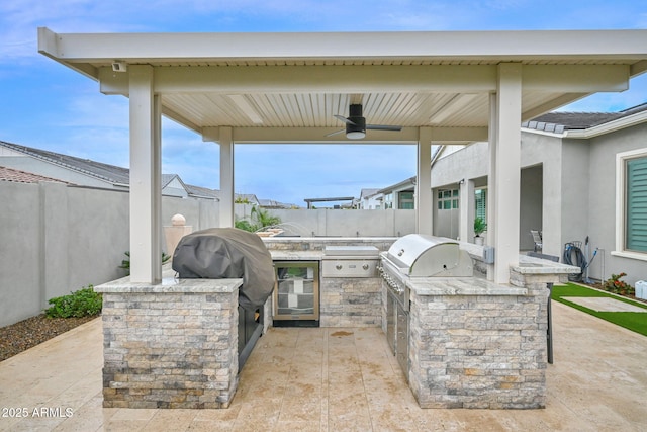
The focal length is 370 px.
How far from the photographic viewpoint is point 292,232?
1159 cm

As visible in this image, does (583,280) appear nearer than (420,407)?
No

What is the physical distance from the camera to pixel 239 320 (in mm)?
3215

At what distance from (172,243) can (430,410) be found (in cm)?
421

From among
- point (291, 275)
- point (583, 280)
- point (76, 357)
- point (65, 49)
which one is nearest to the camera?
point (65, 49)

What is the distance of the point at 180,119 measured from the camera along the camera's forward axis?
15.7 ft

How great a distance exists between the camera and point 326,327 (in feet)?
15.0

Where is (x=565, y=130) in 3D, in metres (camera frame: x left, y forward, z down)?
(-4.67, 7.06, -1.66)

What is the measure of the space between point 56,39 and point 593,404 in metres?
4.76

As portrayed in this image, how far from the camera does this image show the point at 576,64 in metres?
2.97

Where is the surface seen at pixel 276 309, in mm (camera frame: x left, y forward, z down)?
(594, 4625, 1174)

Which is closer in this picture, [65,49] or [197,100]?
[65,49]

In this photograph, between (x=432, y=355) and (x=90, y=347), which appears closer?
(x=432, y=355)

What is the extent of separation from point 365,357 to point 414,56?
9.06 feet

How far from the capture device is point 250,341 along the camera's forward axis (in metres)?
3.65

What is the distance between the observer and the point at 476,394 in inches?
106

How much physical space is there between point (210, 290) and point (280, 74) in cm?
181

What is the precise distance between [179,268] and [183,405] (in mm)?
1025

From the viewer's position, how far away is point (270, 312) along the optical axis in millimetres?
4621

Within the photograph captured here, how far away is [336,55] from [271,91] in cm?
67

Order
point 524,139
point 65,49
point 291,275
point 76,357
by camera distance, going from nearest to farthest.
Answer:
point 65,49 < point 76,357 < point 291,275 < point 524,139

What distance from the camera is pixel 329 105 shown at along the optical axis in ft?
14.6

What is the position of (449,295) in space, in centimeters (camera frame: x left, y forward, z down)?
(-91, 266, 58)
